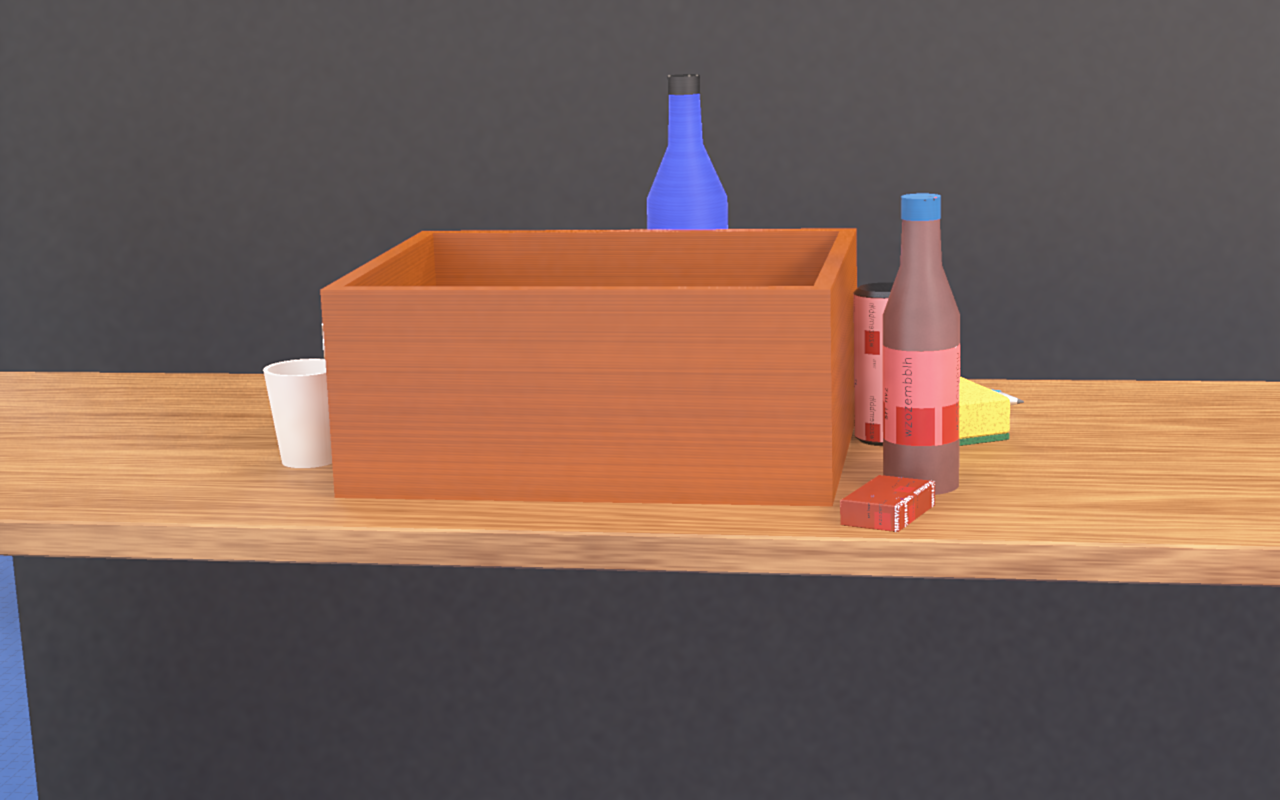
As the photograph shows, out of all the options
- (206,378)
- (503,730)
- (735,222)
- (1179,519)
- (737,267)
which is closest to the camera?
(1179,519)

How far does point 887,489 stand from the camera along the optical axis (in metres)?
1.558

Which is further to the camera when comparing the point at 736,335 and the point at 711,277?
the point at 711,277

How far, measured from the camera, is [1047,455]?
5.628ft

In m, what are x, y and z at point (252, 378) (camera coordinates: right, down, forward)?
(-0.395, -0.022, 2.103)

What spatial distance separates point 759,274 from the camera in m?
1.849

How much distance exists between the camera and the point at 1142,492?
63.01 inches

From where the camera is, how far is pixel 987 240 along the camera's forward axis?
7.246 feet

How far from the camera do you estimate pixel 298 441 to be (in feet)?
5.720

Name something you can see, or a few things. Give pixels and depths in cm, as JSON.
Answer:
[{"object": "cup", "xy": [300, 411], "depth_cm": 173.4}, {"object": "box", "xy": [887, 503], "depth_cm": 152.2}]

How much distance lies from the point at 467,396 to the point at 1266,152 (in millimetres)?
975

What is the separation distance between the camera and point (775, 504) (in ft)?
5.241

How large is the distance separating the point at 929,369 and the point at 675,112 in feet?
1.482

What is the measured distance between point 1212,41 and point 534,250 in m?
0.764

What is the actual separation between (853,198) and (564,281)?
46.8 centimetres

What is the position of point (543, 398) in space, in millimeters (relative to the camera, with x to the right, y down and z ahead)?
(-75, -1, 1609)

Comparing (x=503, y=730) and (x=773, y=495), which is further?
(x=503, y=730)

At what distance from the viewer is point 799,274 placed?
1843 mm
